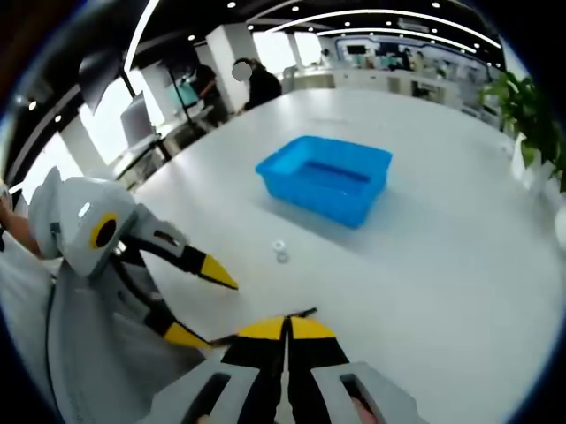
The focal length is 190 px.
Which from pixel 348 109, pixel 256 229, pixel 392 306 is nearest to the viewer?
pixel 392 306

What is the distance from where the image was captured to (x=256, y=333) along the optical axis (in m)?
0.08

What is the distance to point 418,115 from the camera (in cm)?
44.2

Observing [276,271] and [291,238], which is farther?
[291,238]

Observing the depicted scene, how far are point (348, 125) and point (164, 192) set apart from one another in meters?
0.55

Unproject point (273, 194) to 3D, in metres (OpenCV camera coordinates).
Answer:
(-0.018, -0.049, 0.300)

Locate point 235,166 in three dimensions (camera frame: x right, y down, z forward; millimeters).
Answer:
(-116, -138, 417)

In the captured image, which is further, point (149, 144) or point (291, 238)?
point (149, 144)

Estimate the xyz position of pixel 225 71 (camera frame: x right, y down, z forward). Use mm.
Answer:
(-1100, -2821, 2468)

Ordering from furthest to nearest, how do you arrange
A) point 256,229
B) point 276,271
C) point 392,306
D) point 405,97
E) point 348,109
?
point 405,97, point 348,109, point 256,229, point 276,271, point 392,306

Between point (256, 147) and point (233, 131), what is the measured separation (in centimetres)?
26.6

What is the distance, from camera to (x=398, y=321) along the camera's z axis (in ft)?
0.46

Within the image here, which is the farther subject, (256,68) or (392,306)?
(256,68)

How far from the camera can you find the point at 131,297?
117 millimetres

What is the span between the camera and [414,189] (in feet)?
0.80

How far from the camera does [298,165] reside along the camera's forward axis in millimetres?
331

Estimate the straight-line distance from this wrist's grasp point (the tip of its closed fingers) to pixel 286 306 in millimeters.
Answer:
63

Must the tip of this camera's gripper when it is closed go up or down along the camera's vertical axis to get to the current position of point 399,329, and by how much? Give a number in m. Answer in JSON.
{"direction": "down", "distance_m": 0.038}

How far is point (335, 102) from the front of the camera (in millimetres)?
638

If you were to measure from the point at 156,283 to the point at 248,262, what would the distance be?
0.560 ft

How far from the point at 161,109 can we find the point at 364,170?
3.88m

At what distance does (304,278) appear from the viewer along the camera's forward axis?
200 millimetres

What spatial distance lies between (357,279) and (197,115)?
2196 millimetres

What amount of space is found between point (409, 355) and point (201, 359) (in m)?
0.22

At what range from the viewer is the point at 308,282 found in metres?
0.20

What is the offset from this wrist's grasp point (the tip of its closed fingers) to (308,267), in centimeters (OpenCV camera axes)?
(2.2, -1.4, 8.3)

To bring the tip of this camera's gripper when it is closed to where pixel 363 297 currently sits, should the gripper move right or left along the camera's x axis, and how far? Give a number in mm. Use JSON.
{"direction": "right", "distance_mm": 75}
